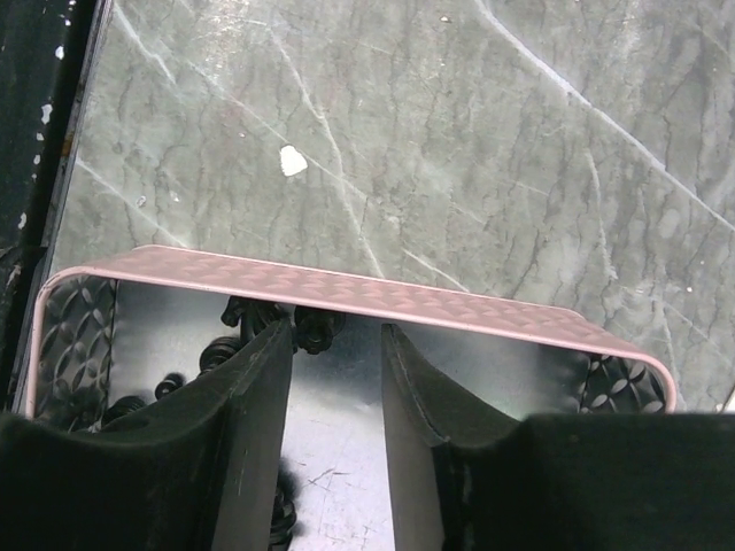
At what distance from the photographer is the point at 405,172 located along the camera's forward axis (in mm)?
172

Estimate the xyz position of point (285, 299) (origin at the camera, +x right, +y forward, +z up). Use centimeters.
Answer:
(-2.1, 12.6, -0.6)

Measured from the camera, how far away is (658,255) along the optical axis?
0.179 m

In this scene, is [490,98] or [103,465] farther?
[490,98]

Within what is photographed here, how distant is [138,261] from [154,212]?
1.48 inches

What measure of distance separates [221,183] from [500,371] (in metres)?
0.119

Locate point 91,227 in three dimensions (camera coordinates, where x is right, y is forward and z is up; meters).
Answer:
(-0.098, 0.172, 0.017)

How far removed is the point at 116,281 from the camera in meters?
0.170

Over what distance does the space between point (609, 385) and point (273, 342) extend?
0.372ft

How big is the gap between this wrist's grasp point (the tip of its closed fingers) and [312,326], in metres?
0.013

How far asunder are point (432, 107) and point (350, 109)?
0.091ft

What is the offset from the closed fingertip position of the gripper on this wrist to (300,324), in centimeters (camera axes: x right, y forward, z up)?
(-1.2, 1.2, 0.2)

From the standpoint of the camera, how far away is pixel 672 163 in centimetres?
17.5

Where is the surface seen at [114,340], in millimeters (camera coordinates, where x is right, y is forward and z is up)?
(-91, 175, -23)

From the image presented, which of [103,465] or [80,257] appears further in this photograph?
[80,257]

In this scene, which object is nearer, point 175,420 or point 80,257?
point 175,420

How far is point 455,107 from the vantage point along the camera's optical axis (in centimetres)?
17.0

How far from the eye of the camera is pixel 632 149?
0.174 m

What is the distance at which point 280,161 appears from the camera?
0.559ft

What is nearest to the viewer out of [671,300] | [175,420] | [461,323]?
[175,420]

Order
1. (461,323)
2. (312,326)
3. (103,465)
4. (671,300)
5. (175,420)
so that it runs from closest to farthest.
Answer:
(103,465) < (175,420) < (461,323) < (312,326) < (671,300)

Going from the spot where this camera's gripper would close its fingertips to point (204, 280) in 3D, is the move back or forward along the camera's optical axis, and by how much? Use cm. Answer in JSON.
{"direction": "back", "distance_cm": 2.1}

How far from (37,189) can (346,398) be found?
5.16 inches

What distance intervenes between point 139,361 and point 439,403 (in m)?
0.131

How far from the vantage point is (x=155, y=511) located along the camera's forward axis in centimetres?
5.3

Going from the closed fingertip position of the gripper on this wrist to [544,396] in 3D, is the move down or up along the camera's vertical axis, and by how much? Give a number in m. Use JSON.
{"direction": "down", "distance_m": 0.026}

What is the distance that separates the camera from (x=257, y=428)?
0.092 m
